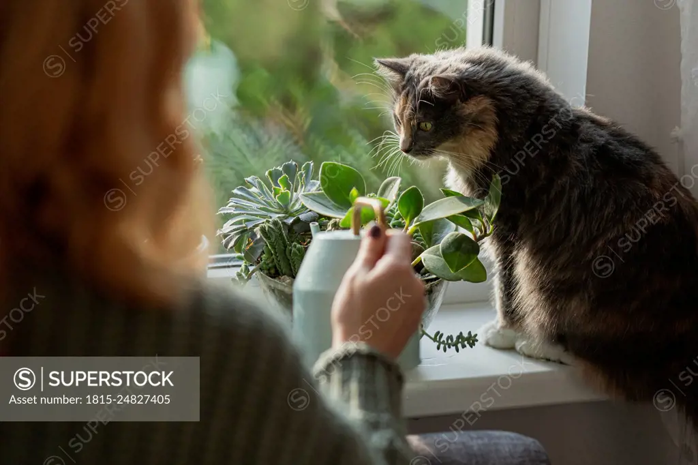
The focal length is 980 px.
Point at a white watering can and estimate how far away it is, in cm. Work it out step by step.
Position in the image: (326, 285)
Edges: (310, 367), (357, 198)
Apparent span = sqrt((357 - 310)^2 + (367 - 198)^2) = 175 px
Physical span: about 17.5 cm
Distance = focal length * physical span / apparent span = 980 * 17.5 / 175 = 98.0 cm
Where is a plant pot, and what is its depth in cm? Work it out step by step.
Position in the image: (433, 301)
Edges: (425, 328), (440, 279)
Apparent span = sqrt((440 - 425)^2 + (328 - 279)^2) = 51 px
Physical span: about 5.6 cm
Distance = focal length * physical span / apparent span = 980 * 5.6 / 51 = 107.6 cm
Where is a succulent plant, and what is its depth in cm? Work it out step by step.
Position in the image: (420, 226)
Edges: (320, 170), (486, 269)
Apparent span = sqrt((486 - 320)^2 + (269 - 170)^2) = 193 px
Physical span: about 20.4 cm
Distance = focal length * physical span / apparent span = 980 * 20.4 / 193 = 103.6 cm
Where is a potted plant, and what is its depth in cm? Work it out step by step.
Position in the image: (332, 208)
Edges: (221, 212), (478, 245)
Apparent span = sqrt((478 - 221)^2 + (245 - 212)^2) = 259 px
Physical span: about 27.7 cm
Distance = focal length * physical span / apparent span = 980 * 27.7 / 259 = 104.8 cm
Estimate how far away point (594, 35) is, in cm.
115.3
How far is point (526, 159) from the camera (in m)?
1.036
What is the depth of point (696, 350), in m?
1.015
